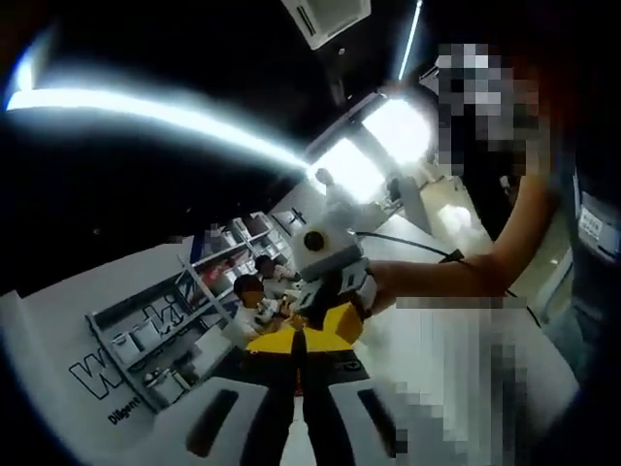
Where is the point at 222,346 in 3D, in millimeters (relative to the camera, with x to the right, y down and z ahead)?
(-1010, 1324, 2080)

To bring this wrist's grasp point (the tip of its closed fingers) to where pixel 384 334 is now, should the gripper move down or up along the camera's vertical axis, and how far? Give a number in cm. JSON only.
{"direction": "down", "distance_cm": 24.0}

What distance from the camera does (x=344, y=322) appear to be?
14.5 centimetres

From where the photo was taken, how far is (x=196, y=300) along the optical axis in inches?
108.54

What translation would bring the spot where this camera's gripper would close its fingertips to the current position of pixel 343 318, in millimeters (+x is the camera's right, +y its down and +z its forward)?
(30, 12, 21)

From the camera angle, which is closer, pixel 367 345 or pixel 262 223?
pixel 367 345

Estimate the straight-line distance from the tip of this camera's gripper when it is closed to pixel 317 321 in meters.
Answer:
0.07

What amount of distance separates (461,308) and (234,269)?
11.225 feet

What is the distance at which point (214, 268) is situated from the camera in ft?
11.47

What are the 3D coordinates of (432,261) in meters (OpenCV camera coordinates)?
(0.469, 0.094, 0.659)

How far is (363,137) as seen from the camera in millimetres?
4538

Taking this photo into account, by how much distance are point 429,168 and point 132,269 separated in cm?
616.0

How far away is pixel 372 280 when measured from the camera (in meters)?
0.19

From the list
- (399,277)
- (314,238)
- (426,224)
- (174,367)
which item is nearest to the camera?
(314,238)

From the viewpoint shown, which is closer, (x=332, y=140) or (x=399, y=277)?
(x=399, y=277)

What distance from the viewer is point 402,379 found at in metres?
0.33

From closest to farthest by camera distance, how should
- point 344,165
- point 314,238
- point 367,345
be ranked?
point 314,238
point 367,345
point 344,165

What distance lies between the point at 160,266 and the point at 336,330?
350.1 cm

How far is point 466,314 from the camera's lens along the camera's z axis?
33.8 cm

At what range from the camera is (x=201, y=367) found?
167.7cm

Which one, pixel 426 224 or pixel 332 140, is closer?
pixel 426 224

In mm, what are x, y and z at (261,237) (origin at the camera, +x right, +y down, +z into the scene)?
(-1016, 24, 4584)

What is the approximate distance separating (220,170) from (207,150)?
67.1cm

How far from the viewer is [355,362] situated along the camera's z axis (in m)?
0.07

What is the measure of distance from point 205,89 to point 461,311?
2475 mm

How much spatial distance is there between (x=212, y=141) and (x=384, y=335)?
2.87 meters

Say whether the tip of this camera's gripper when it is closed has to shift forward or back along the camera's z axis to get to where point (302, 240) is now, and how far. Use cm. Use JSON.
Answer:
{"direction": "forward", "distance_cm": 10.3}
